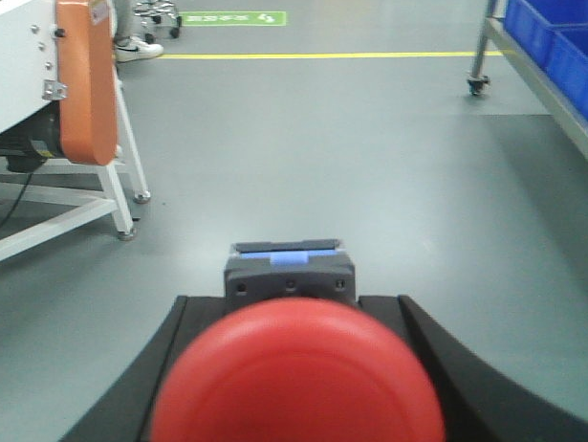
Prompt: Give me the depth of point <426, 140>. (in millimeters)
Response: Depth: 2105 millimeters.

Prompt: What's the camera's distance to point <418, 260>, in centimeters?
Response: It's 157.6 centimeters away.

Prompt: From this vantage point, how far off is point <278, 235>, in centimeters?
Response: It's roughly 166.5 centimeters from the lens.

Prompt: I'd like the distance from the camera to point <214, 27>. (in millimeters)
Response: The depth is 3136 millimeters.

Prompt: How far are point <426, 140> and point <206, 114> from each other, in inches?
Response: 41.3 inches

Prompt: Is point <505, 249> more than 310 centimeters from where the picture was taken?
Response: no

